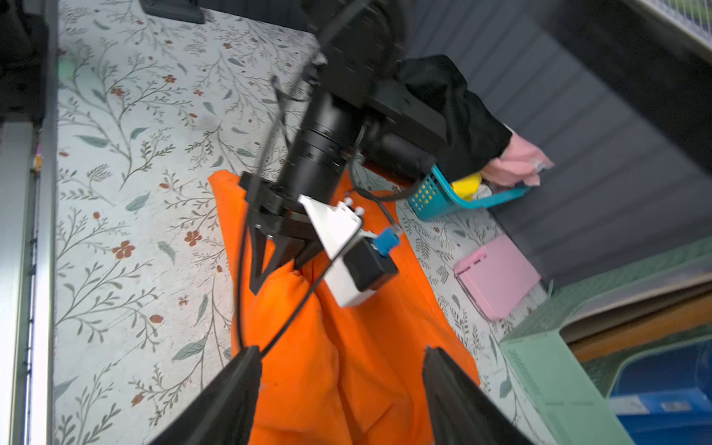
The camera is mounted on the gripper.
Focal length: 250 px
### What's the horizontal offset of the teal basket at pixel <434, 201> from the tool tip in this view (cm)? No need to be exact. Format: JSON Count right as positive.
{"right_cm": 14}

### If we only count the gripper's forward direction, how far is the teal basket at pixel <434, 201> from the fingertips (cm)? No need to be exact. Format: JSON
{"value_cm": 32}

